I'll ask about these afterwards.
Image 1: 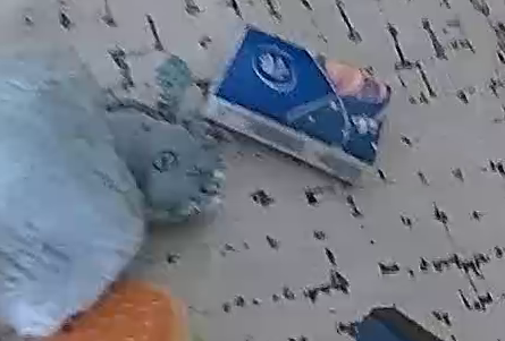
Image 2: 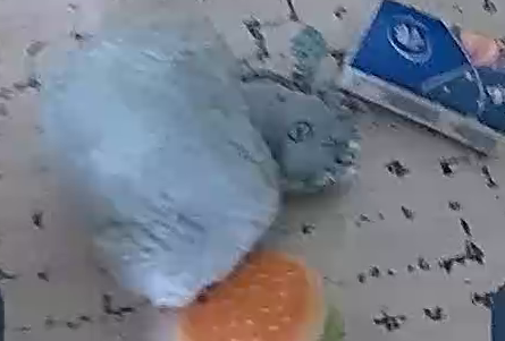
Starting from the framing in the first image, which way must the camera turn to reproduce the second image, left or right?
Left

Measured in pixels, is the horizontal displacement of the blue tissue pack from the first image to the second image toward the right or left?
Right

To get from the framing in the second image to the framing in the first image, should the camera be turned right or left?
Right

